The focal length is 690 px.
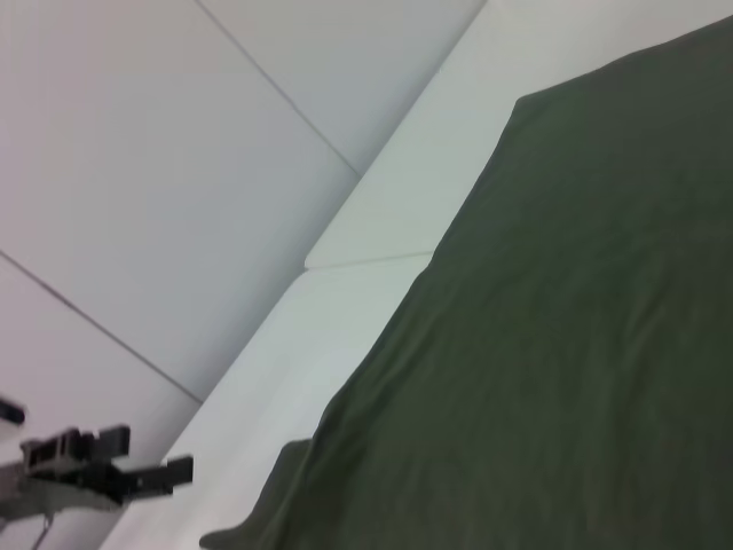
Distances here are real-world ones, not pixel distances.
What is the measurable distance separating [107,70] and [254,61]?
0.617 feet

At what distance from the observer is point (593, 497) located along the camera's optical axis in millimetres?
358

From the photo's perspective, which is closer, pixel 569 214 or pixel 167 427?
pixel 569 214

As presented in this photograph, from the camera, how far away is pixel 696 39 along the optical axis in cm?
59.8

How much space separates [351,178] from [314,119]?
0.320 ft

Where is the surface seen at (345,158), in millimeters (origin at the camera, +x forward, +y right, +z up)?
(992, -40, 170)

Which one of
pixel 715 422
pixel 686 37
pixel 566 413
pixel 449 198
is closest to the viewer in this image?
pixel 715 422

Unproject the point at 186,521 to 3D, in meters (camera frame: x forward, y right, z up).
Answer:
(0.658, -0.176, -0.230)

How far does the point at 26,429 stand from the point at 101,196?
27.2 cm

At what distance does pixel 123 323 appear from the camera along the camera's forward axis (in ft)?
2.712

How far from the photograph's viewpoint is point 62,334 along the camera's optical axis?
79.2cm

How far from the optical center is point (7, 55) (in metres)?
0.754

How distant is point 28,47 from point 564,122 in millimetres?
577

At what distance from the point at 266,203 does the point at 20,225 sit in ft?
0.964

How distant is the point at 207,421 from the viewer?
2.581 feet

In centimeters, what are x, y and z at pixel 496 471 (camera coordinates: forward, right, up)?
(41.7, 7.4, -11.6)

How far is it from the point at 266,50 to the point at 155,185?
23.5 centimetres

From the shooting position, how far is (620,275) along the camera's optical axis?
0.458m

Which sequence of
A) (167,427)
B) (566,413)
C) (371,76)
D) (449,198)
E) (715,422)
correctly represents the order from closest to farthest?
(715,422) → (566,413) → (449,198) → (167,427) → (371,76)

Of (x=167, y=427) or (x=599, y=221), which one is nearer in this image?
(x=599, y=221)

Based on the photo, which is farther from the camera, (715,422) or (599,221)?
(599,221)

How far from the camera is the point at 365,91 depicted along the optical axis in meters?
1.005

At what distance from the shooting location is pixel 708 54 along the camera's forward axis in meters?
0.568
